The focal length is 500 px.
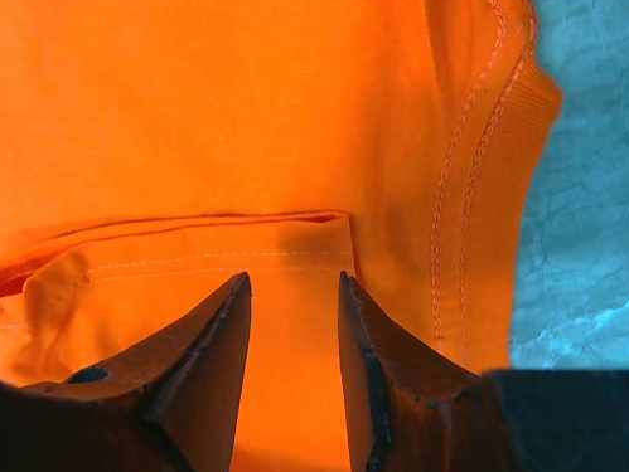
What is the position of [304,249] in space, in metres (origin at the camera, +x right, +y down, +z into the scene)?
(-0.004, 0.005, 0.171)

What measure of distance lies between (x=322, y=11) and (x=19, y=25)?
9.9 cm

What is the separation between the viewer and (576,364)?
177mm

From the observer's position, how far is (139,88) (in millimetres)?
159

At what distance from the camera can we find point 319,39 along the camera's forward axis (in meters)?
0.144

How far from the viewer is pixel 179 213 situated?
176mm

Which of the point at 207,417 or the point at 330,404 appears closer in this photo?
the point at 207,417

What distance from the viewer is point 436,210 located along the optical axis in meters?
0.159

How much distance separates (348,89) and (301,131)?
2.0 cm

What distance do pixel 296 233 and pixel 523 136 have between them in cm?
7.7

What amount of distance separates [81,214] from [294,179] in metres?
0.083

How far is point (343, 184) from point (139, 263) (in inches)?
3.28

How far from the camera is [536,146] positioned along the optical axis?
0.146 meters

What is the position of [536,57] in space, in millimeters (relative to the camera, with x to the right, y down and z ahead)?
(62, -50, 136)

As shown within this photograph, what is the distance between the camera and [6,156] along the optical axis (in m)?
0.178

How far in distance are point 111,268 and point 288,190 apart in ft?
0.254

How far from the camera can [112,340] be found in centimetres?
20.3

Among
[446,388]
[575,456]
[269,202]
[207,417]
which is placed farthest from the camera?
[269,202]

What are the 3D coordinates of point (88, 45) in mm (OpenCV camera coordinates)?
(-72, -61, 155)

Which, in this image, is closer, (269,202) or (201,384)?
(201,384)

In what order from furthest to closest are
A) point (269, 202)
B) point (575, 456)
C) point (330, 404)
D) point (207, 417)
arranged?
point (330, 404)
point (269, 202)
point (207, 417)
point (575, 456)

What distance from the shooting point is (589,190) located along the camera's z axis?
150mm

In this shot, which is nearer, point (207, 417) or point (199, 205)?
point (207, 417)
